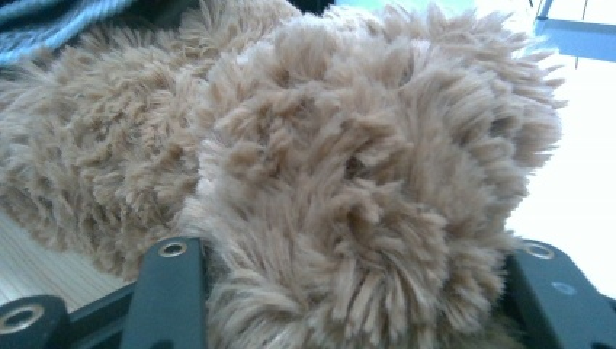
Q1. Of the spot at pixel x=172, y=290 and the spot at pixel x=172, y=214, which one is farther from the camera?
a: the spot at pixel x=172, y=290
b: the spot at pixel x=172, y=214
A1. b

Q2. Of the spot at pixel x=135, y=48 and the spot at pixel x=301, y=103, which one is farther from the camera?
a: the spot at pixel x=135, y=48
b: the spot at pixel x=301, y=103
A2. a

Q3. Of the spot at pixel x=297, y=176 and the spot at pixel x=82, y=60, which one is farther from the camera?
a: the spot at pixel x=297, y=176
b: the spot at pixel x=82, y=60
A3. b

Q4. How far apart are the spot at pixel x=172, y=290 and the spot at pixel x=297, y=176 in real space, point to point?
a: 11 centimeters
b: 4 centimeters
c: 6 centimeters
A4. b

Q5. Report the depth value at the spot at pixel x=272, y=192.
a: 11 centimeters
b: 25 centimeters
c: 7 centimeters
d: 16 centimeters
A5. c

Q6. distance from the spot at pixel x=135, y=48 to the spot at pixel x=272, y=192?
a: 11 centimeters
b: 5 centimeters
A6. a

